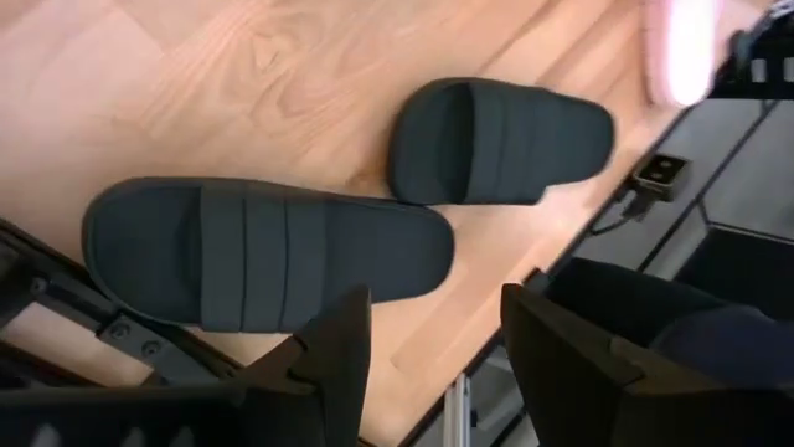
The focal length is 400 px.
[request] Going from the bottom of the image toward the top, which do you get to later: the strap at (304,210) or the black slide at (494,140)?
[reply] the black slide
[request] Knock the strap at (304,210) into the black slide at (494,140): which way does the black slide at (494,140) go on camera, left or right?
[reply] right
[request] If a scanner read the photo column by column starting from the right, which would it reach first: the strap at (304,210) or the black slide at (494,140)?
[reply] the black slide
